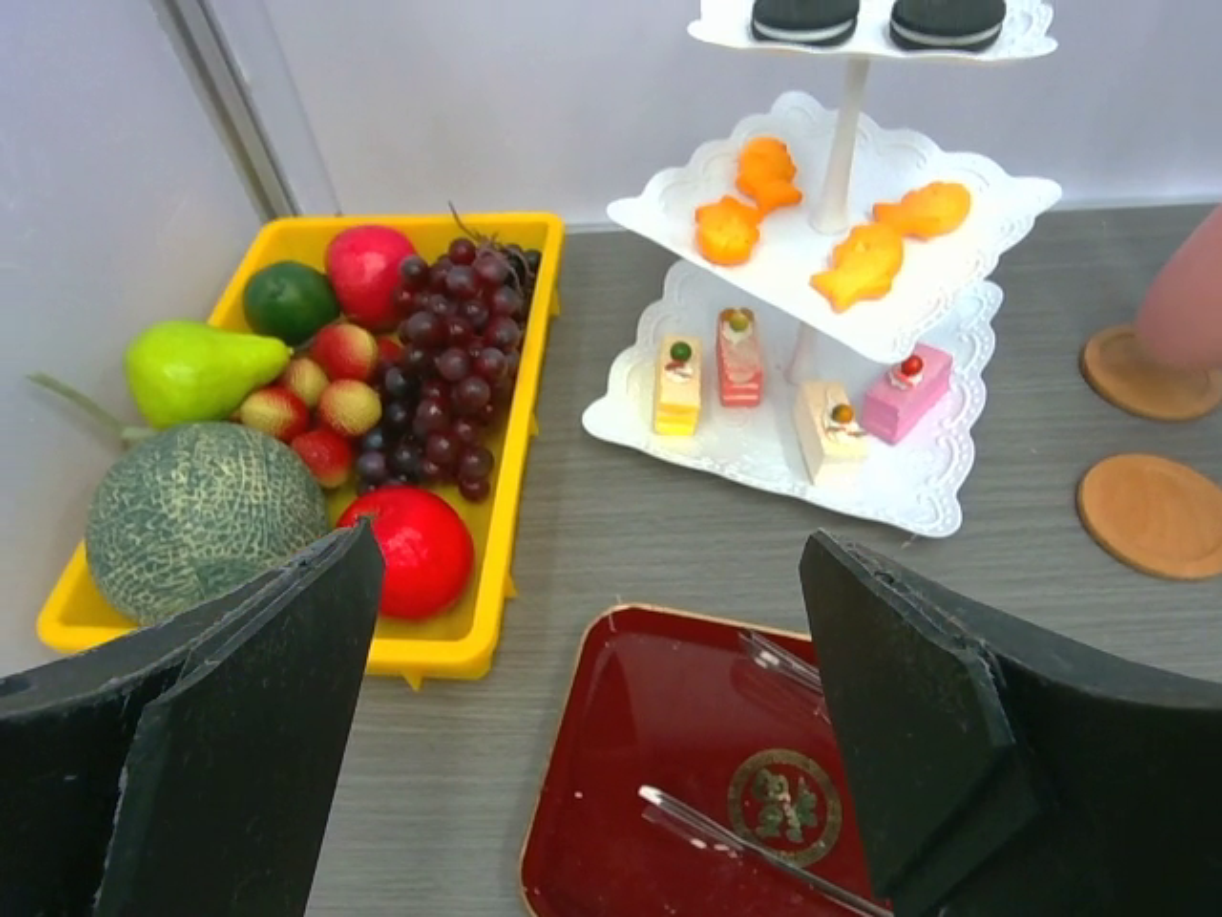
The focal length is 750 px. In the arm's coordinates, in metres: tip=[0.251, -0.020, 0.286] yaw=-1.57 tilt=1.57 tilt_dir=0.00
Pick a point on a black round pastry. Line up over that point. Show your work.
Black round pastry: at (930, 27)
Going straight down, the gripper lands at: (639, 861)
Error right in the image ≈ 0.136 m
Error up in the image ≈ 0.251 m
Image right, in the arm's axes = (cos(yaw), sin(yaw)) = (cos(-1.57), sin(-1.57)) = (0.001, -1.000)
Image up, in the arm's axes = (-sin(yaw), cos(yaw)) = (1.000, 0.001)
Move = error right × image right + error up × image up = 0.136 × (0.001, -1.000) + 0.251 × (1.000, 0.001) = (0.251, -0.136) m
New position = tip + move = (0.251, -0.020) + (0.251, -0.136) = (0.502, -0.156) m
Length of the move = √(0.251² + (-0.136)²) = 0.285 m
Lined up already (within 0.02 m)? 0.285 ≥ 0.02, so no
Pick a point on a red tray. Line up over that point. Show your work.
Red tray: at (673, 707)
Going straight down, the gripper lands at: (639, 861)
Error right in the image ≈ 0.021 m
Error up in the image ≈ 0.074 m
Image right, in the arm's axes = (cos(yaw), sin(yaw)) = (cos(-1.57), sin(-1.57)) = (0.001, -1.000)
Image up, in the arm's axes = (-sin(yaw), cos(yaw)) = (1.000, 0.001)
Move = error right × image right + error up × image up = 0.021 × (0.001, -1.000) + 0.074 × (1.000, 0.001) = (0.074, -0.021) m
New position = tip + move = (0.251, -0.020) + (0.074, -0.021) = (0.325, -0.041) m
Length of the move = √(0.074² + (-0.021)²) = 0.077 m
Lined up already (within 0.02 m)? 0.077 ≥ 0.02, so no
